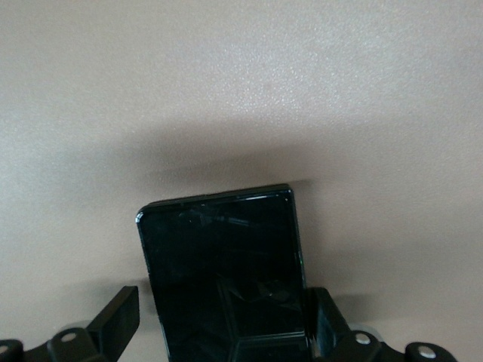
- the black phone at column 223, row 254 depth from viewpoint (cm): 13
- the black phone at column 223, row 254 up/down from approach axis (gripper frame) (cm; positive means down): -3
